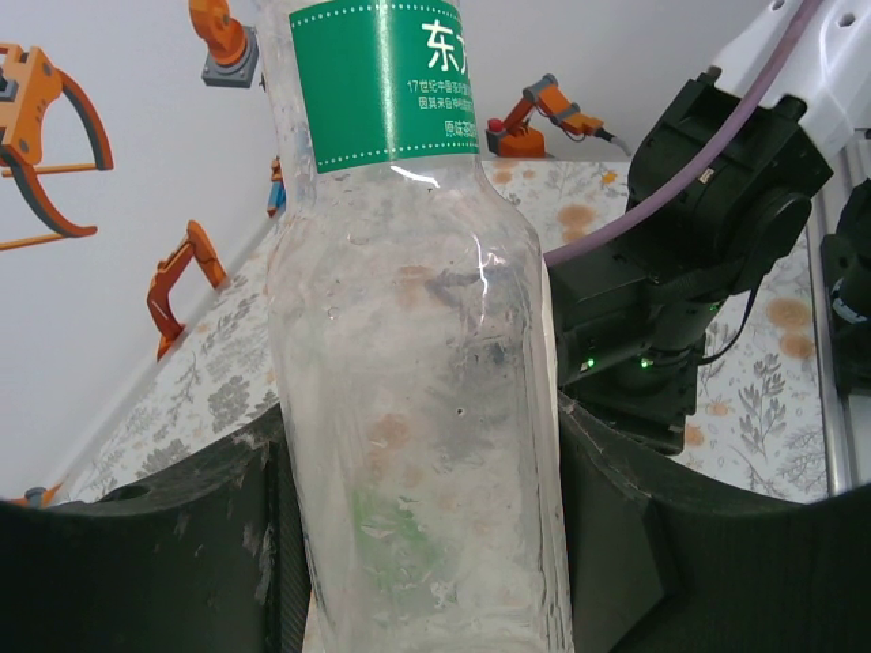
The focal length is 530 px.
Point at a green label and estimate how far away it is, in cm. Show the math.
Pixel: (383, 64)
Edges: (302, 90), (468, 68)
Size in pixels = sqrt((468 - 302)^2 + (90 - 68)^2) = 167 px
Real size ≈ 3.1 cm
Distance from the camera = focal length * real size / size in pixels = 530 * 3.1 / 167 = 9.8 cm
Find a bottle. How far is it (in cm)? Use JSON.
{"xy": [413, 329], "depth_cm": 9.0}
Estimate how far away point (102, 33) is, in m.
0.594
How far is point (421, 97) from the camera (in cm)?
9.3
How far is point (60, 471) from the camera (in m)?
0.611
